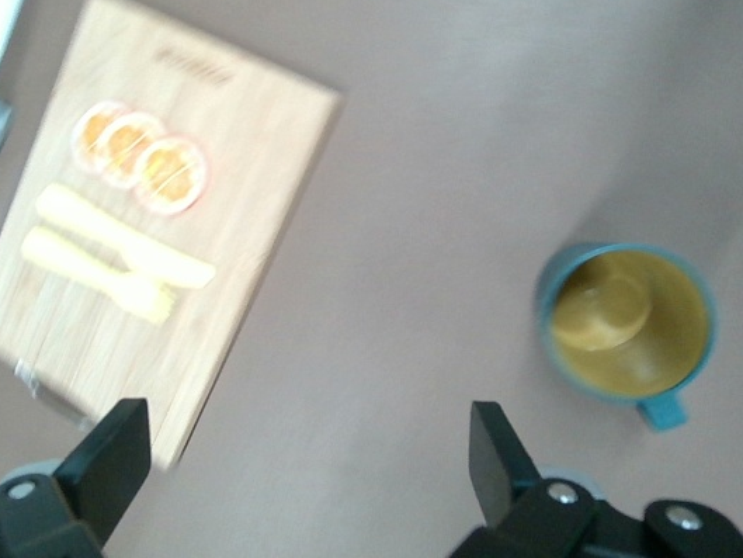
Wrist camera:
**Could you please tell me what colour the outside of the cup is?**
The outside of the cup is blue.

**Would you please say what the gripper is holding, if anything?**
Nothing; the gripper is empty.

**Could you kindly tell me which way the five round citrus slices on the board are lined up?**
There are actually three round citrus slices on the board, overlapping in a diagonal row.

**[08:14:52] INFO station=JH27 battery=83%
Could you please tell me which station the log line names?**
The log line names station JH27.

**With respect to the gripper, is the cup at pixel column 629, row 322 located on the left or on the right? Return JSON.**
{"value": "right"}

